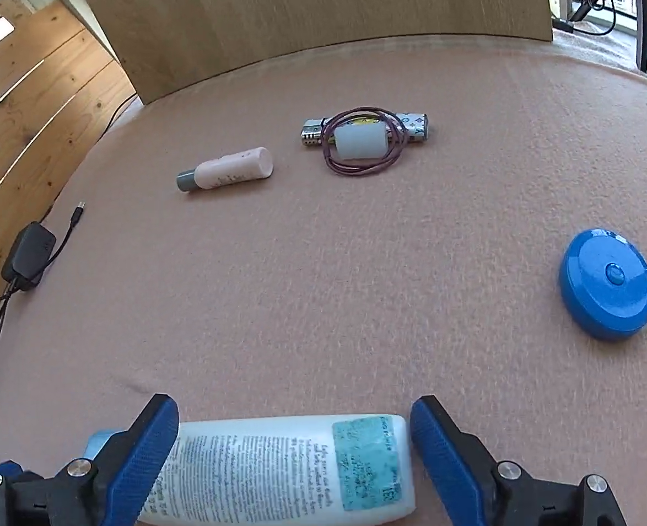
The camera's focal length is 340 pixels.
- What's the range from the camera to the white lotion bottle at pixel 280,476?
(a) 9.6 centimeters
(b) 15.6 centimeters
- a
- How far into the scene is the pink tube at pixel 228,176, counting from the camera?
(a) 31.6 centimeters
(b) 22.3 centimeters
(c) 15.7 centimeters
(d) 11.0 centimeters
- b
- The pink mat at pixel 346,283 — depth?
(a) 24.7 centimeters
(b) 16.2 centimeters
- b
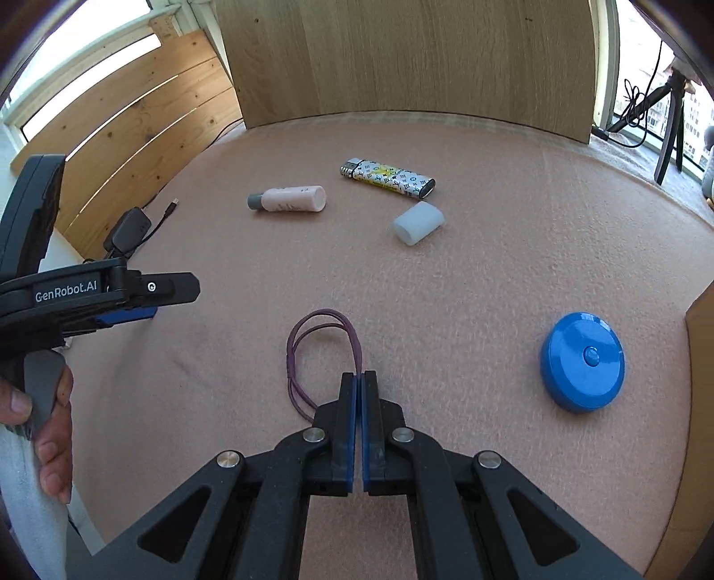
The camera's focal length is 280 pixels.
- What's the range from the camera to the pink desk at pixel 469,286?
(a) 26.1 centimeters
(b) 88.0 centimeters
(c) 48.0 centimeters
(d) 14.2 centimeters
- d
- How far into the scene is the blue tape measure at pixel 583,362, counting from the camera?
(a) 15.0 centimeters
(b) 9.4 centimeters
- b
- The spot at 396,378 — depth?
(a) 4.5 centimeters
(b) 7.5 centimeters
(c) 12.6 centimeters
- c
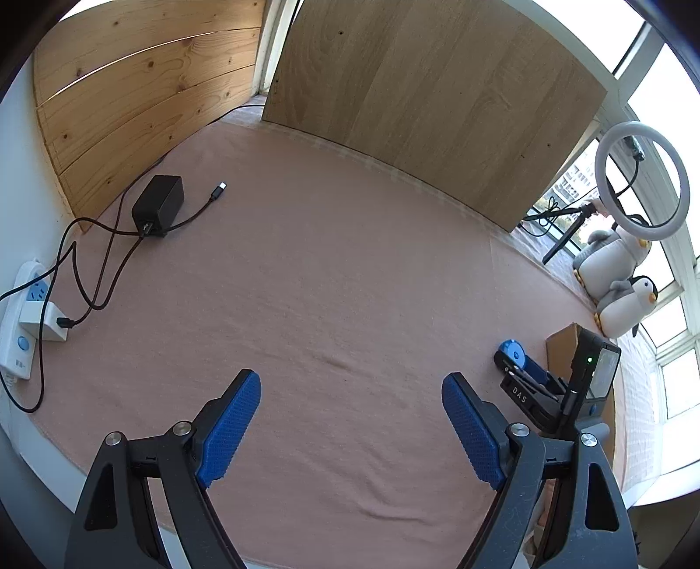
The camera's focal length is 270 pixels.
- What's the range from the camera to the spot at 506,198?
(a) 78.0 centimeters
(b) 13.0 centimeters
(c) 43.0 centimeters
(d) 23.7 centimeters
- c
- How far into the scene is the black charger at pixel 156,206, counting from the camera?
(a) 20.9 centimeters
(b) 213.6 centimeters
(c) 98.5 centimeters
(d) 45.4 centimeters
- a
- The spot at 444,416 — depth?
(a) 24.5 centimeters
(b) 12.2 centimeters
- a
